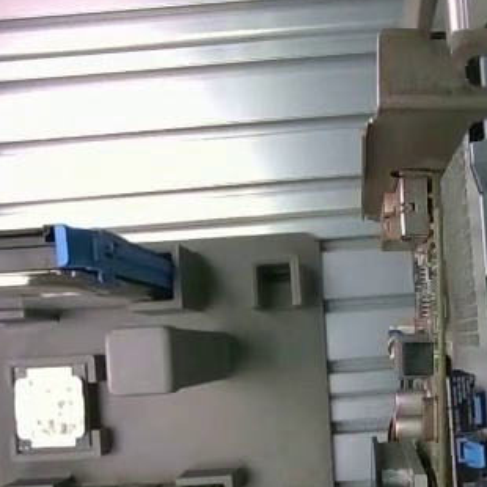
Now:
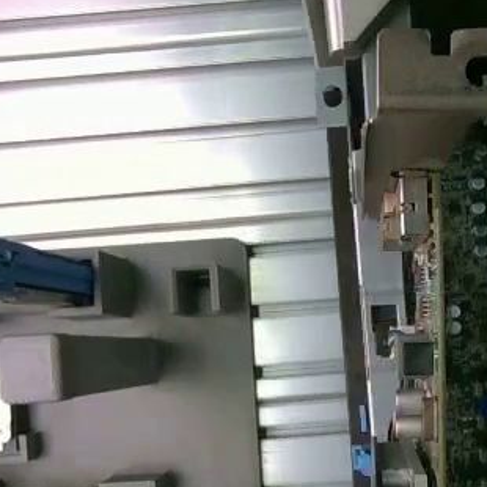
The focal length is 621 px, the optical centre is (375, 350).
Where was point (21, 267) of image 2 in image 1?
[120, 259]
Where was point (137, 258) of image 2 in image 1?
[210, 252]
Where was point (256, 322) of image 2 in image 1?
[329, 317]
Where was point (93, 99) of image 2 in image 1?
[164, 93]
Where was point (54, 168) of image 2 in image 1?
[124, 162]
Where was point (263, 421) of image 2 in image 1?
[335, 416]
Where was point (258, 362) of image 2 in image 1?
[331, 356]
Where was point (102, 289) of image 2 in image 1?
[182, 283]
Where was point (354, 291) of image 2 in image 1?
hidden
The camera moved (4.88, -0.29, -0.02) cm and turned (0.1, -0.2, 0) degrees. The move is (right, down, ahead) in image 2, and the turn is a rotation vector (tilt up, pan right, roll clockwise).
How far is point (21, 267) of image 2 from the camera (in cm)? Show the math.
In image 1: (120, 259)
Lens distortion: small
Without the rotation = (120, 259) rotated by (-0.1, 0.2, 0) degrees = (123, 260)
Disparity in x = 123 − 21 = 102 px
Pixels from centre = 123 − 375 = -252 px
Depth = (focal length × move right − pixels from centre × move ahead) / disparity = (621 × 4.88 − (-252) × (-0.02)) / 102 = (3030.48 − 5.04) / 102 = 3025.44 / 102 = 29.7 cm
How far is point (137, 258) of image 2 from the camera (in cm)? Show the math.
In image 1: (210, 252)
Lens distortion: small
Without the rotation = (210, 252) rotated by (-0.1, 0.2, 0) degrees = (212, 253)
Disparity in x = 212 − 137 = 75 px
Pixels from centre = 212 − 375 = -163 px
Depth = (focal length × move right − pixels from centre × move ahead) / disparity = (621 × 4.88 − (-163) × (-0.02)) / 75 = (3030.48 − 3.26) / 75 = 3027.22 / 75 = 40.4 cm
